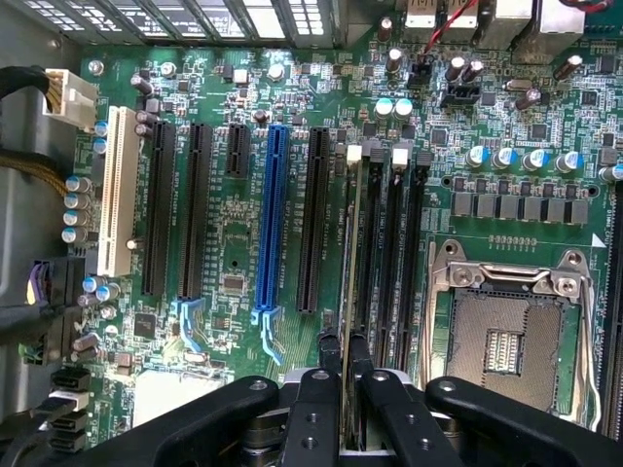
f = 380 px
[request] Which is closer: point (200,200), point (553,22)?
[reply] Point (553,22)
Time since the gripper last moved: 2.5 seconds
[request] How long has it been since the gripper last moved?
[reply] It has been 2.5 seconds since the gripper last moved.
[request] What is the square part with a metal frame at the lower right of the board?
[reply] It is a processor socket.
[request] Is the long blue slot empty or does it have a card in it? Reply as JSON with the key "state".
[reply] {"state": "empty"}
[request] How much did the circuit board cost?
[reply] Can't tell from the photo.
